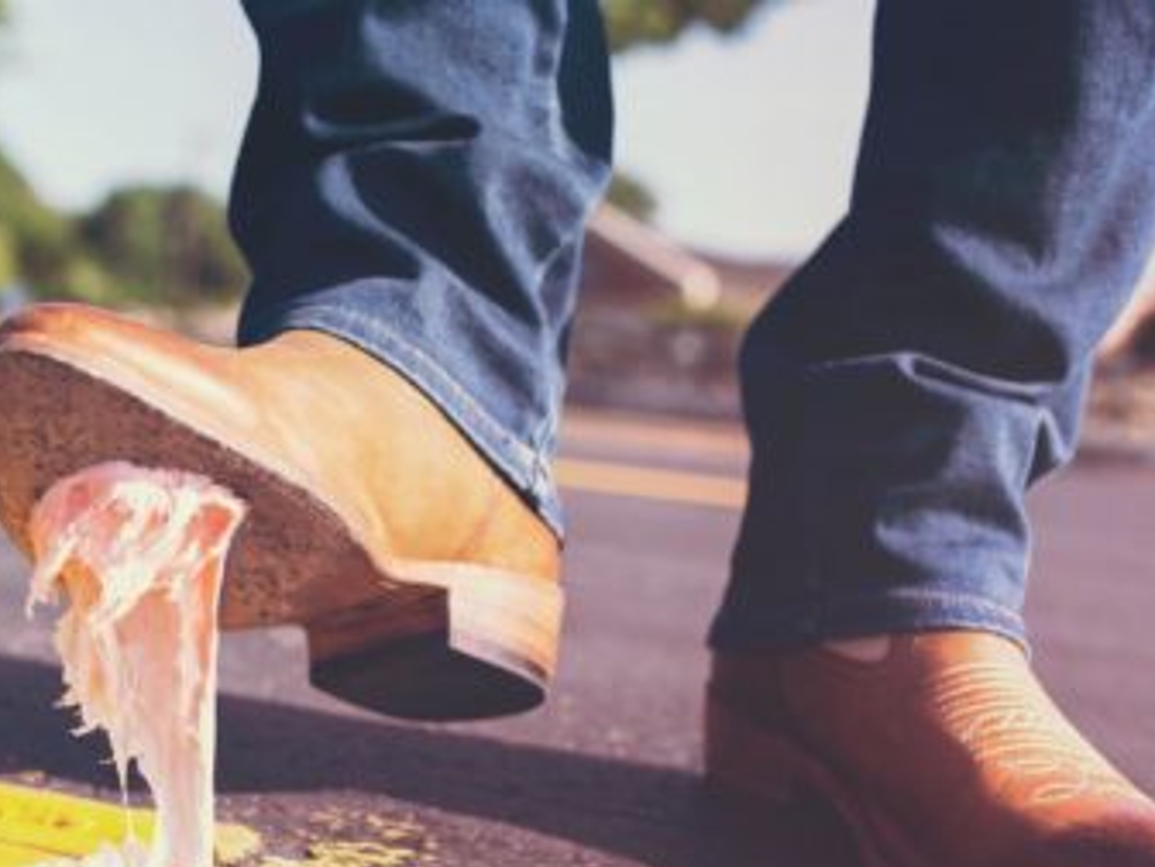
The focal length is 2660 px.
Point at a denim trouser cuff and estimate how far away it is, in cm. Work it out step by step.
Position in the image: (427, 383)
Edges: (287, 304), (562, 504)
Span in pixels = sqrt((562 - 287)^2 + (504 - 304)^2) = 340 px
Physical span: about 14.1 cm
Distance = focal length * physical span / span in pixels = 2660 * 14.1 / 340 = 110.3 cm
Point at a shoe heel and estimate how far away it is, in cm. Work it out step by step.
Position in the image: (445, 645)
Edges: (314, 662), (562, 627)
Span in pixels = sqrt((562 - 314)^2 + (662 - 627)^2) = 250 px
Physical span: about 10.3 cm
Distance = focal length * physical span / span in pixels = 2660 * 10.3 / 250 = 109.6 cm
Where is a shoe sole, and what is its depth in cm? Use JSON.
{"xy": [276, 541], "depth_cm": 101.0}
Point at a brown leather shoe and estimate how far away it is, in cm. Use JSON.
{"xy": [311, 500], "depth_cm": 99.5}
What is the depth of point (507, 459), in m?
1.13
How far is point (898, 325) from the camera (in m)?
1.16
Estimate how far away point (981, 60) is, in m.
1.12
